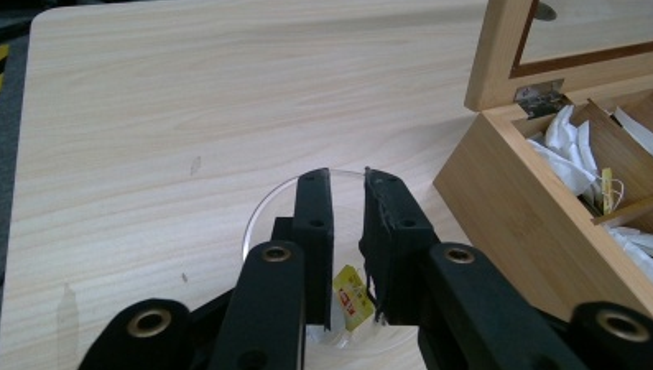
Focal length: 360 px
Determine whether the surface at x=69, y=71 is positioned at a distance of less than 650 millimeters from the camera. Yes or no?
Yes.
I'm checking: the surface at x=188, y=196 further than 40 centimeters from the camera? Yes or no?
No.
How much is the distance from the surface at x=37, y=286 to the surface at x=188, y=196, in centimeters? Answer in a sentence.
distance from the surface at x=37, y=286 to the surface at x=188, y=196 is roughly 9.5 centimeters
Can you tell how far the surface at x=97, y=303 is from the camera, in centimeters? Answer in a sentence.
From the viewpoint of this photo, the surface at x=97, y=303 is 19.1 centimeters away.
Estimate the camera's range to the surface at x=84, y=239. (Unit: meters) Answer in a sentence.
The camera sees the surface at x=84, y=239 at a depth of 0.211 meters.
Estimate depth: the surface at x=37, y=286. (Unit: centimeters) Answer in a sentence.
The surface at x=37, y=286 is at a depth of 19.2 centimeters.
